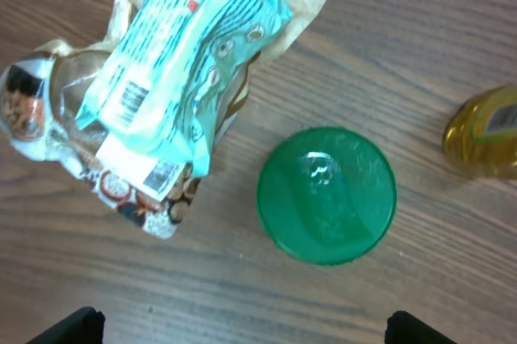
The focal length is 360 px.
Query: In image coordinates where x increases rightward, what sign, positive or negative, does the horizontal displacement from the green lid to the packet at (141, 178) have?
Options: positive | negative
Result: negative
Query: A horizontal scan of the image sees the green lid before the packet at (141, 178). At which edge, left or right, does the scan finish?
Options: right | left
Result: left
